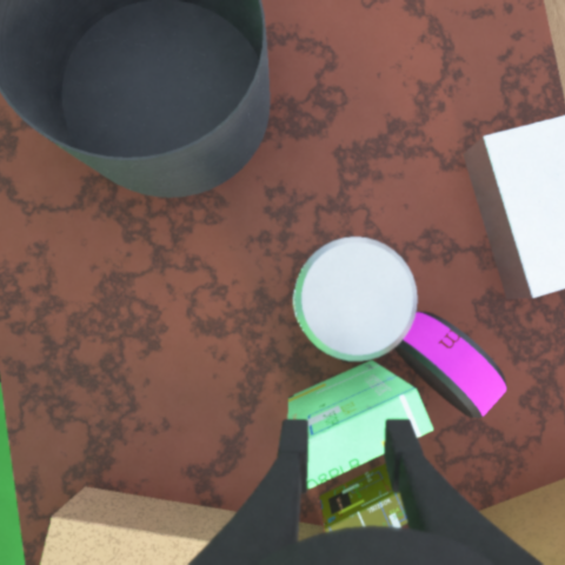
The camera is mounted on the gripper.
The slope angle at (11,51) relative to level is 89 deg.
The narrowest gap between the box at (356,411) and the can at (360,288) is 2.2 centimeters.
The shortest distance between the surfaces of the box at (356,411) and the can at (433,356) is 1.9 centimeters.
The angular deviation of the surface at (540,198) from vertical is 90 deg.
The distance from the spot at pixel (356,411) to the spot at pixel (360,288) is 7.0 centimeters.
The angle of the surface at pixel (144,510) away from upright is 0 deg.
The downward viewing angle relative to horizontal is 86 deg.
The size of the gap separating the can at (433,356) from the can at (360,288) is 1.2 centimeters.
